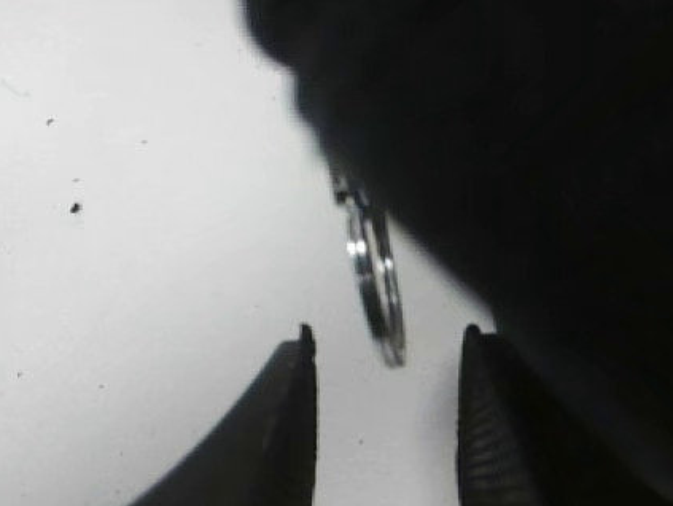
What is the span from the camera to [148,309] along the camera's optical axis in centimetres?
21.1

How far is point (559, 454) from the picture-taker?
0.274 feet

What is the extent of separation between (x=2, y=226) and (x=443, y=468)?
149 millimetres

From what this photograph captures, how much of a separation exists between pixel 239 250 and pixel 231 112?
0.043m

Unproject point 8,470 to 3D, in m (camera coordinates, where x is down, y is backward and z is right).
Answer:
(0.055, -0.209, -0.083)

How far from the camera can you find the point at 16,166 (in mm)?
245

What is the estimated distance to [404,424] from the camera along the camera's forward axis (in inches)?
7.00

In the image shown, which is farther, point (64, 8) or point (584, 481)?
point (64, 8)

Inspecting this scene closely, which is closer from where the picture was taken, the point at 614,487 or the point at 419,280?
the point at 614,487

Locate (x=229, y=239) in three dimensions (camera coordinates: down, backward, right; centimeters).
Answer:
(-0.4, -21.1, -2.8)

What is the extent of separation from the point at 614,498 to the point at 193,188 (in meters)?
0.165

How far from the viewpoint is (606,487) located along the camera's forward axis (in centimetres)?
7.7

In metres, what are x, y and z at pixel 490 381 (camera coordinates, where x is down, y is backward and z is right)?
(0.016, -0.100, 0.020)

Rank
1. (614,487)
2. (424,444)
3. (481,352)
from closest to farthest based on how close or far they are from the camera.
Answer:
(614,487)
(481,352)
(424,444)

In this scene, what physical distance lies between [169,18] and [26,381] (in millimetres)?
115

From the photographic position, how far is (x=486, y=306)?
0.175m

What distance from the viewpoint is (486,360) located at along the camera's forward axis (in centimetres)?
10.6

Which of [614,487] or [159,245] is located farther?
[159,245]

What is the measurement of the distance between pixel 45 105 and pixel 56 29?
0.029m

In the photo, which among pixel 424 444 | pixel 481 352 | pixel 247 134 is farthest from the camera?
pixel 247 134

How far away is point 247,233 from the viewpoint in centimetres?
20.9

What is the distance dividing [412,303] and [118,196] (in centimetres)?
9.4

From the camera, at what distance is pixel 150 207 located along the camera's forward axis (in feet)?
0.731
